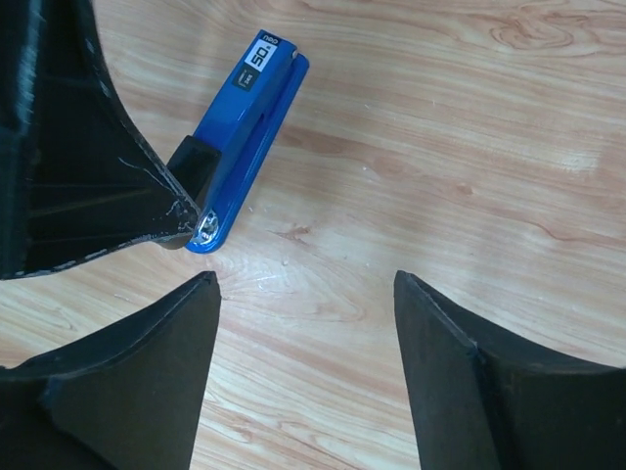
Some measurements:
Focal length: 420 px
Depth estimate for pixel (x=139, y=350), please. Roughly is fine. Answer: Looking through the camera, pixel (x=139, y=350) is about 8 cm away.
distance camera pixel (x=491, y=448)
Roughly is fine. Answer: The estimated depth of pixel (x=491, y=448) from the camera is 7 cm.
What's the distance from my viewpoint to pixel (x=361, y=295)? Roughly is fine. Answer: The distance between the camera and pixel (x=361, y=295) comes out to 28 cm.
Tell me the distance from the viewpoint to pixel (x=143, y=59). Roughly is fine. Answer: The estimated depth of pixel (x=143, y=59) from the camera is 31 cm.
